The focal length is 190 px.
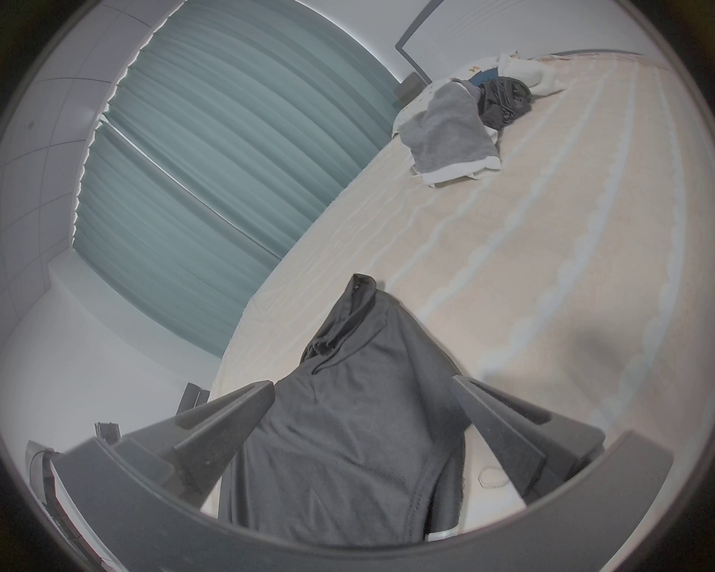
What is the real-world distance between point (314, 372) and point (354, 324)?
8.8 cm

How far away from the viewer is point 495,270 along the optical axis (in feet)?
0.476

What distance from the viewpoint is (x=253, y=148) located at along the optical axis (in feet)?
3.655

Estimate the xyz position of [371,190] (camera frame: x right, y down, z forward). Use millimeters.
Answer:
(47, -310, 586)

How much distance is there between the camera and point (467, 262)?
0.567 ft

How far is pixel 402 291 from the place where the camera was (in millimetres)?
219

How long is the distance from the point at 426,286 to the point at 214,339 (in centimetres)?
256.0

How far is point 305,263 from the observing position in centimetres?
66.4

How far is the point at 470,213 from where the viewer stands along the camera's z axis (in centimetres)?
20.4

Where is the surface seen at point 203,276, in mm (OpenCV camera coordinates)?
(-1458, -92, 1536)

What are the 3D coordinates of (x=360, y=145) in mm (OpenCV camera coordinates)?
(29, -1065, 1255)

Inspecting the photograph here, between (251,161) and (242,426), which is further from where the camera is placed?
(251,161)

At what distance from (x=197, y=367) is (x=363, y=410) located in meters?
2.618

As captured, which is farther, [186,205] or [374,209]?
[186,205]

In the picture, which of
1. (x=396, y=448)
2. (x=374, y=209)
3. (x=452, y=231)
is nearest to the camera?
(x=396, y=448)

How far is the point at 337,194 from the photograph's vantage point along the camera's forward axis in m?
1.420

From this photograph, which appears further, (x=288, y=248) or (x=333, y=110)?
(x=288, y=248)

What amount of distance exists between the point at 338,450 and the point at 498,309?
0.602 ft

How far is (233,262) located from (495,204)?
6.080ft

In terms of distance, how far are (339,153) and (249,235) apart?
969 millimetres

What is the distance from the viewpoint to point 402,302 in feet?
0.686

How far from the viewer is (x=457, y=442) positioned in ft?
0.292

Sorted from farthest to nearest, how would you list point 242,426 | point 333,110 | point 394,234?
point 333,110
point 394,234
point 242,426
